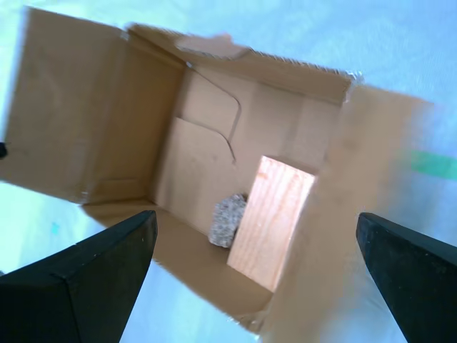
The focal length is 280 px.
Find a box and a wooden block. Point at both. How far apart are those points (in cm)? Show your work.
Box: at (133, 119), depth ≈ 32.5 cm
Wooden block: at (281, 187), depth ≈ 26.3 cm
Gap in the image plane ≈ 18.0 cm
Depth gap = 32.5 - 26.3 = 6.2 cm
Total distance = sqrt(gap in the image plane^2 + depth gap^2) = sqrt(18.0^2 + 6.2^2) = 19.0 cm
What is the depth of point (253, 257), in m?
0.28
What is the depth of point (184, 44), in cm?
21.6
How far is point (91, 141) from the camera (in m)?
0.29
